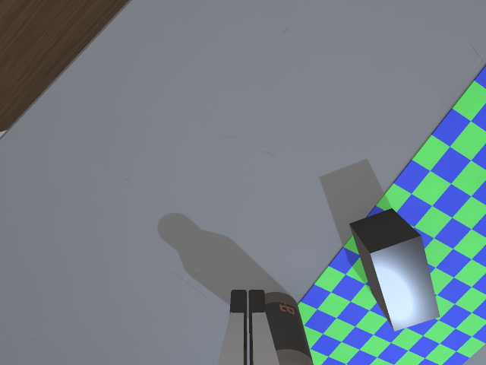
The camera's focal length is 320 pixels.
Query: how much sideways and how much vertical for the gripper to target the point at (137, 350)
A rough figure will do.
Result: Needs 12 centimetres left and 23 centimetres down to point at the point at (137, 350).
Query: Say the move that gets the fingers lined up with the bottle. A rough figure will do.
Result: Jog 4 centimetres right and 15 centimetres down.
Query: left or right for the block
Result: Right, that's it.
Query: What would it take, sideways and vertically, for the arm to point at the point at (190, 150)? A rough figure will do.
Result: The offset is 5 centimetres left and 1 centimetre up.
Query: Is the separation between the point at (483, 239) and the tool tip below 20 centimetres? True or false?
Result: false
